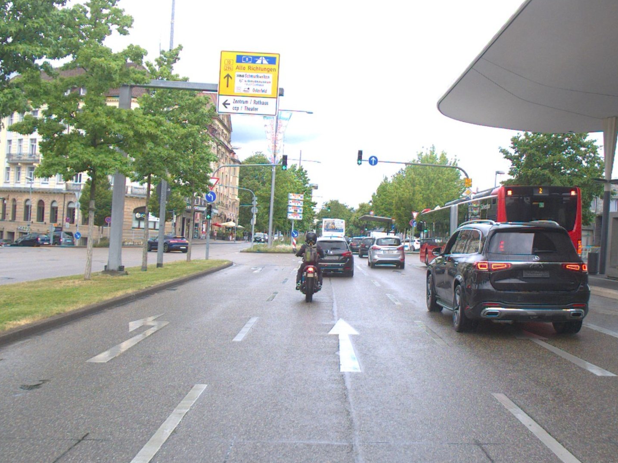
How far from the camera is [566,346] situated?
10086mm

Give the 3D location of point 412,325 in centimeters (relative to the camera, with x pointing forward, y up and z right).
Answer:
(1243, -162, 187)

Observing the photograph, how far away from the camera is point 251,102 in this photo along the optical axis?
71.4 ft

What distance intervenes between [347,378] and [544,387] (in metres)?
2.14

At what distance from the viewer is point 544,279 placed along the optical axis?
33.9 ft

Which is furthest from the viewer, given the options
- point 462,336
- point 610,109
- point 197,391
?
point 610,109

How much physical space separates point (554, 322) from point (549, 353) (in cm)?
104

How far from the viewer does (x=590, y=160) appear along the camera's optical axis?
54.2 m

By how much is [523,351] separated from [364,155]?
3236cm

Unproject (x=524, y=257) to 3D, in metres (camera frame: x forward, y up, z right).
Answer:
(10.34, -0.38, 3.24)

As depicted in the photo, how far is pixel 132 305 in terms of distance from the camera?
15.0 metres

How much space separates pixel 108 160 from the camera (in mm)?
18847

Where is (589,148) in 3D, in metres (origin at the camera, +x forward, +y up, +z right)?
(53.88, 6.24, 22.04)

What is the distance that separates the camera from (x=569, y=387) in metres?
7.33

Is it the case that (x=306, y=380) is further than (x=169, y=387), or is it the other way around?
(x=306, y=380)

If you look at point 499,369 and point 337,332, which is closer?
point 499,369

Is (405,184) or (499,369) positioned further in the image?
(405,184)

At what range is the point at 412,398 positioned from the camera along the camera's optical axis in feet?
22.5

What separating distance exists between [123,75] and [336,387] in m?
14.4

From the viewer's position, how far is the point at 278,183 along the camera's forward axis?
64.9 metres

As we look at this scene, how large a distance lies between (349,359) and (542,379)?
8.02 feet

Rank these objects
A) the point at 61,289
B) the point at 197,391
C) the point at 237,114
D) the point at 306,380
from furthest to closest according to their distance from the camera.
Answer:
1. the point at 237,114
2. the point at 61,289
3. the point at 306,380
4. the point at 197,391

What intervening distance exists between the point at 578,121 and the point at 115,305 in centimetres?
2621
